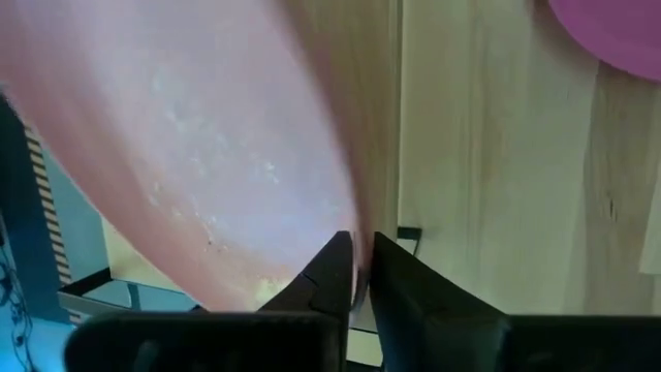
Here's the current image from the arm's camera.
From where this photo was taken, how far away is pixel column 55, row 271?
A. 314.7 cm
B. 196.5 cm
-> B. 196.5 cm
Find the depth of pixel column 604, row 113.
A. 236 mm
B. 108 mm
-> A. 236 mm
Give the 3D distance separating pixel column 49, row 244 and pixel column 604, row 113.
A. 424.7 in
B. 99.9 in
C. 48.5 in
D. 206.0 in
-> B. 99.9 in
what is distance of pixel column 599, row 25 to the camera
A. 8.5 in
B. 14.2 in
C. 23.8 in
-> A. 8.5 in
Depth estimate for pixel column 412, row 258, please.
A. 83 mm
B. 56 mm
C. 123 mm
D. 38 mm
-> A. 83 mm
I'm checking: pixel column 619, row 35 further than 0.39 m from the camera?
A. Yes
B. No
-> B. No
